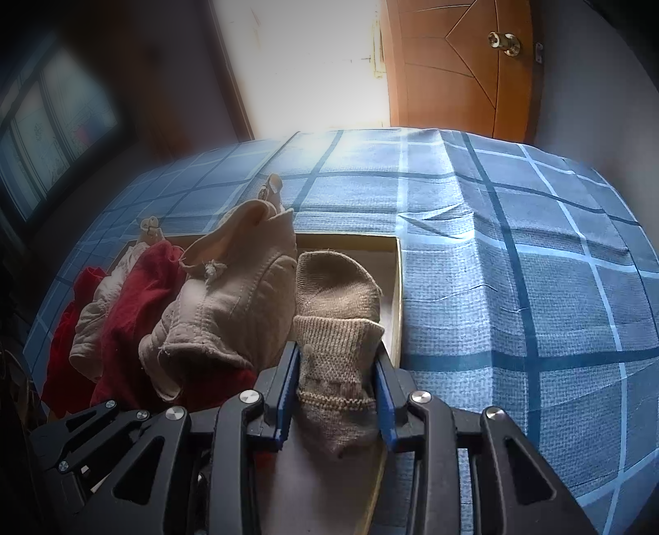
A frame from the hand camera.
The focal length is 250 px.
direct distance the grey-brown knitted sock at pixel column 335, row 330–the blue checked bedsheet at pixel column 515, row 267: 5 inches
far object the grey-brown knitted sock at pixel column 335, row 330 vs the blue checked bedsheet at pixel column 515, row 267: The blue checked bedsheet
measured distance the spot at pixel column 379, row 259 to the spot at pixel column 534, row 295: 4 inches
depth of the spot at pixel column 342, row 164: 10 inches
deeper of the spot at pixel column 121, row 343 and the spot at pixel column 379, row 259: The spot at pixel column 379, row 259
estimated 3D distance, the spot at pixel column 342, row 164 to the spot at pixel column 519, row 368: 10 inches
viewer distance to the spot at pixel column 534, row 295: 5 inches
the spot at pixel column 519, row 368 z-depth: 4 inches
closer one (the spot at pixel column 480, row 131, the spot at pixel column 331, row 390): The spot at pixel column 331, row 390
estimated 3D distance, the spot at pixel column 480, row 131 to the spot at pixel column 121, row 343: 30 inches
